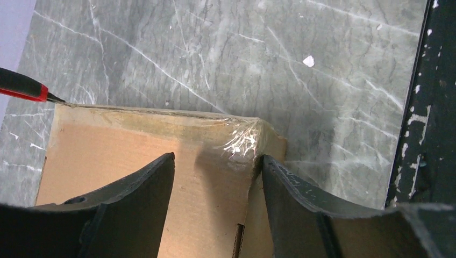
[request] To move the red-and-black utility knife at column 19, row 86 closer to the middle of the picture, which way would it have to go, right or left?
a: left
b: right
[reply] b: right
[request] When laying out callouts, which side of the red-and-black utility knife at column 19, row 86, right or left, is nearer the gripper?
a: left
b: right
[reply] b: right
